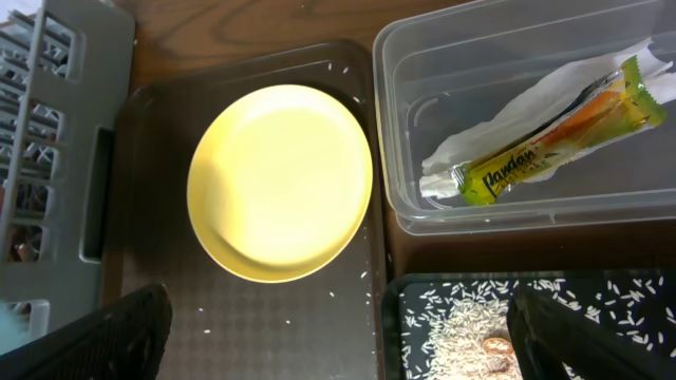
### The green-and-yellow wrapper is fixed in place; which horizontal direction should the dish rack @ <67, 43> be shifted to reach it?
Right.

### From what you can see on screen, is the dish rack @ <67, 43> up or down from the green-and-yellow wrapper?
Up.

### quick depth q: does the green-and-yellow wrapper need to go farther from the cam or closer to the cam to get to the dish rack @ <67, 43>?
Farther.

